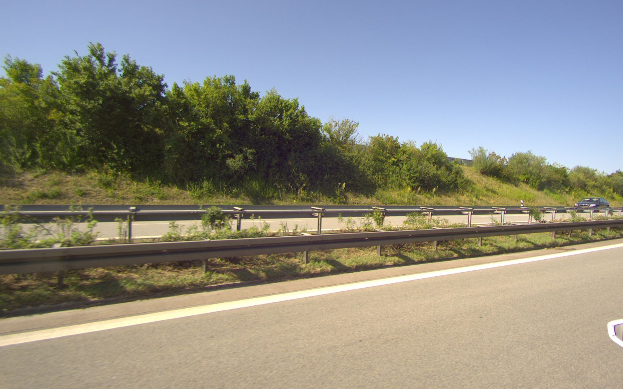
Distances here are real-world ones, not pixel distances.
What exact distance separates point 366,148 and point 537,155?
35813mm

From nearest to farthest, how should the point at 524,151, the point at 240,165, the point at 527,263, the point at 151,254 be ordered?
the point at 151,254, the point at 527,263, the point at 240,165, the point at 524,151

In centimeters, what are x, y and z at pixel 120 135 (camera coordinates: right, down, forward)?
(-1277, -388, 2110)

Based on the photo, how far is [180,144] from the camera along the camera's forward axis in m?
22.5

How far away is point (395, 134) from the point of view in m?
35.9

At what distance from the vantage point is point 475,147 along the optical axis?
47292 mm

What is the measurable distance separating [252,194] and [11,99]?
47.1ft

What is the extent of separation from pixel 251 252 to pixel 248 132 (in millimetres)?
19457

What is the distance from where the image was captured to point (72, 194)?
17.8 m

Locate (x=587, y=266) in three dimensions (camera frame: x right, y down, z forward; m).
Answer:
(6.41, 1.57, 7.49)

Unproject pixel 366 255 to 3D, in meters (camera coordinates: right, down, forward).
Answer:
(1.21, 1.29, 7.33)

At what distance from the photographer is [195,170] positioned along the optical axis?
2231 centimetres

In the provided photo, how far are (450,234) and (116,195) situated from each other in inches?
723

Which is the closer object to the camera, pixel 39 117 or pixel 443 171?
pixel 39 117

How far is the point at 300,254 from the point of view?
6.60 meters

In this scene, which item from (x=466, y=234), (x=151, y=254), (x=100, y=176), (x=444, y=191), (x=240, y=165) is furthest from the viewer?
(x=444, y=191)

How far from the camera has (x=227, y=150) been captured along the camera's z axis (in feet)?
73.9

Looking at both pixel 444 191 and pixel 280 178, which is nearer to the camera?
pixel 280 178

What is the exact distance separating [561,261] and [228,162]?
19.3 m

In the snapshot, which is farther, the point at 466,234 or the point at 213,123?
the point at 213,123

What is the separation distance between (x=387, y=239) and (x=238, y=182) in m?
18.0

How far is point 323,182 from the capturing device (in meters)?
27.7

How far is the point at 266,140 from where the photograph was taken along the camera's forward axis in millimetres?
24545
